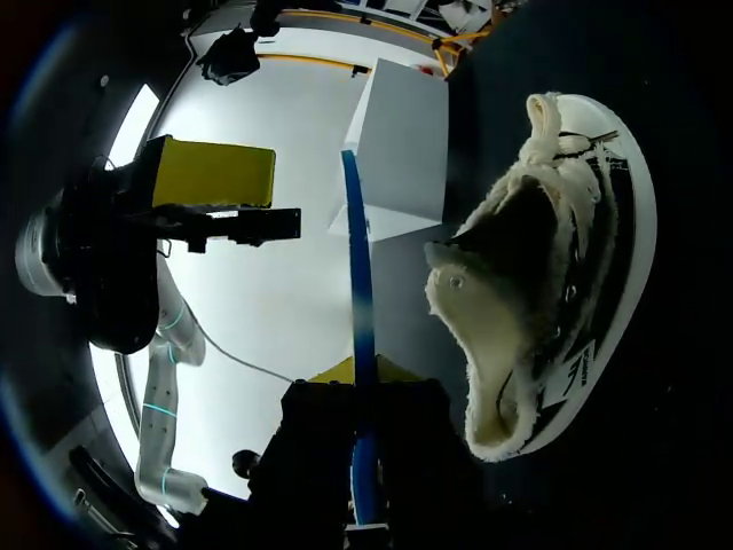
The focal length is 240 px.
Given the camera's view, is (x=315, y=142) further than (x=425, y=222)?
Yes

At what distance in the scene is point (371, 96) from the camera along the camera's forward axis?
0.297 metres

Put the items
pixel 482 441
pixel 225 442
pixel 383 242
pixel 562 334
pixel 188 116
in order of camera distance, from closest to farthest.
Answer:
pixel 562 334
pixel 482 441
pixel 383 242
pixel 188 116
pixel 225 442

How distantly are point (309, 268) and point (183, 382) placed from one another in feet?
4.221

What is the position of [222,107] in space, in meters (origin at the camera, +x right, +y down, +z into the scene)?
(-1.061, -1.204, 1.214)

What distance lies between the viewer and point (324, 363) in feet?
5.064

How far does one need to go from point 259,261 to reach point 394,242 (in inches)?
44.74

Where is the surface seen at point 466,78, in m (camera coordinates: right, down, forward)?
(0.160, -0.314, 0.273)

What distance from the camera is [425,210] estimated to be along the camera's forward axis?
0.329 meters

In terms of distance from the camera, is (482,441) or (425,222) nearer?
(482,441)

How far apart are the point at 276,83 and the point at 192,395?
2337mm

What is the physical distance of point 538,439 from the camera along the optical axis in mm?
93

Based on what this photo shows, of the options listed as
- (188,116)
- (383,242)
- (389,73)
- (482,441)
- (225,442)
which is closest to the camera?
(482,441)

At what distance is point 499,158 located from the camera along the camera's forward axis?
21.8 centimetres

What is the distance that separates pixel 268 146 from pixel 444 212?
145.0cm

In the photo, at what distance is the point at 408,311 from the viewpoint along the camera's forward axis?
404mm

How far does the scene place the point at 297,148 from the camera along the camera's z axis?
1.358 metres

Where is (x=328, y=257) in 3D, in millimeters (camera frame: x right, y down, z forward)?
(-247, -92, 1477)

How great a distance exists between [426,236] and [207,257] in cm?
146.7

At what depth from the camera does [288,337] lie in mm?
1470

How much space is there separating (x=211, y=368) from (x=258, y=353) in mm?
372

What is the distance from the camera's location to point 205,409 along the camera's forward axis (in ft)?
4.166
